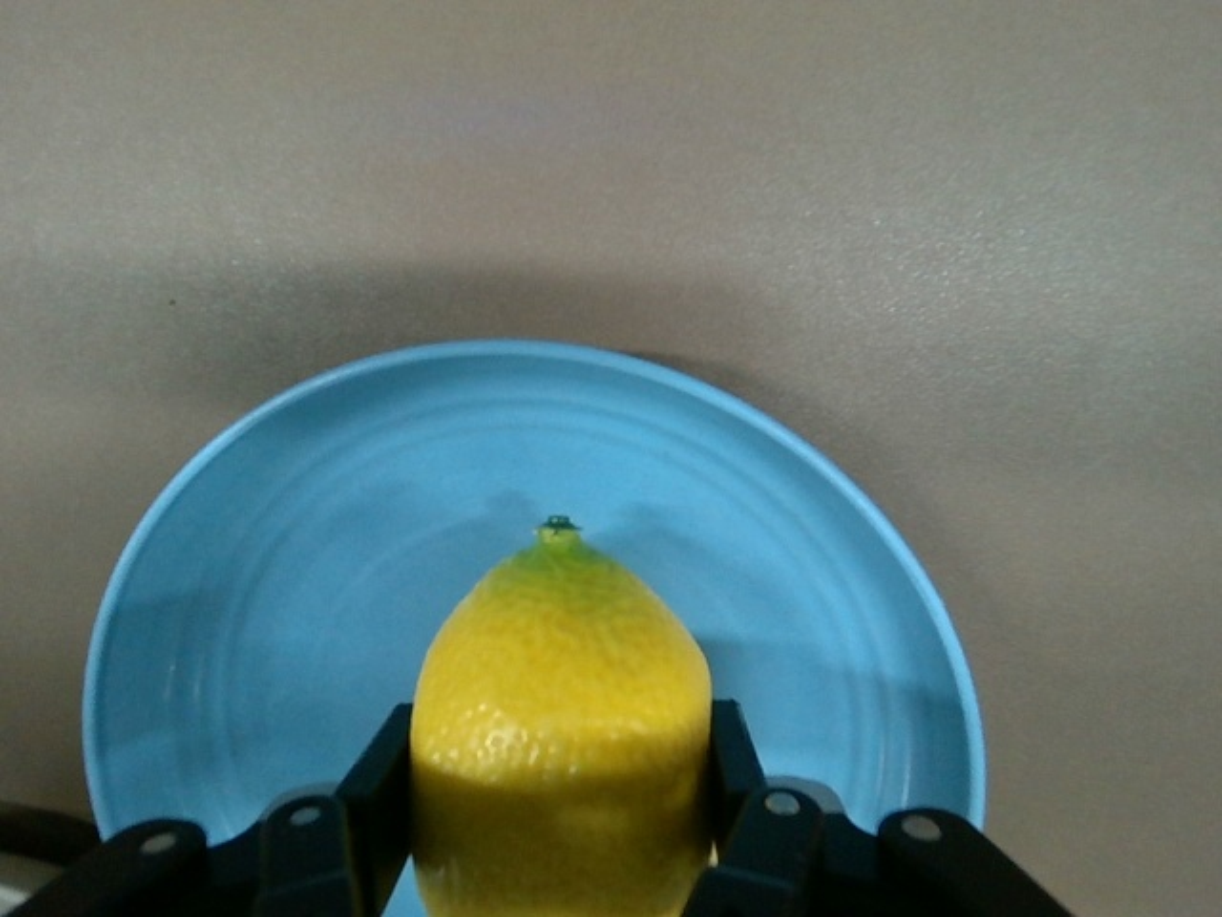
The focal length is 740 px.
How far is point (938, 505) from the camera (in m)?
0.166
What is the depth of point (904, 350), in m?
0.161
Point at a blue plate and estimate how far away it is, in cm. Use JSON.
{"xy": [287, 583], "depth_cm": 17.1}
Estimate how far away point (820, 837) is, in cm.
10.7
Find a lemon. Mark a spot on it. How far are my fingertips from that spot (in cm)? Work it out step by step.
Where the fingertips would meet: pixel (566, 730), depth ≈ 16.4 cm
Lemon: pixel (566, 692), depth ≈ 11.6 cm
Forward = object depth - fingertip depth = 11.6 - 16.4 = -4.8 cm
Right of the fingertips ≈ 0.3 cm
Down from the fingertips ≈ -2.3 cm
Straight-line distance = √(forward² + right² + down²) = √((-4.8)² + 0.3² + (-2.3)²) = 5.3 cm
